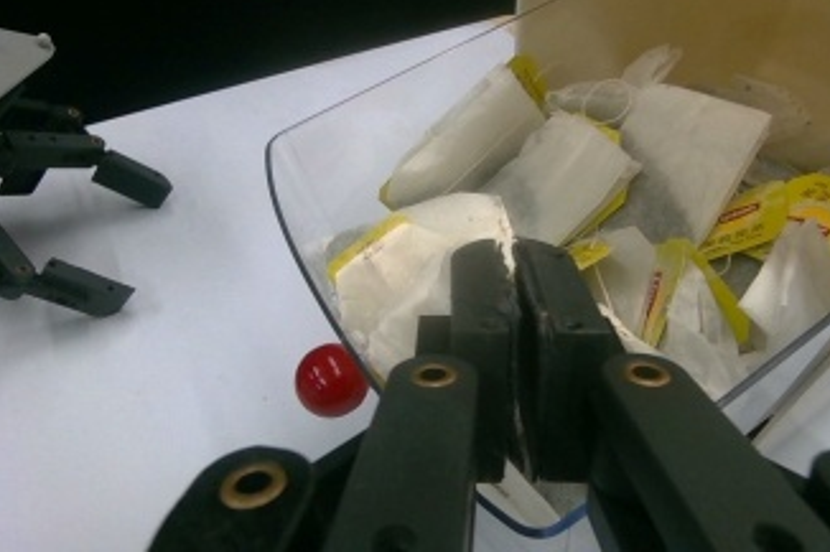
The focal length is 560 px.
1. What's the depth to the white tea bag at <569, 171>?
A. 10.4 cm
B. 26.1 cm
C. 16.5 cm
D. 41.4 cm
C. 16.5 cm
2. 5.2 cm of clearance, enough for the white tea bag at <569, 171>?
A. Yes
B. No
A. Yes
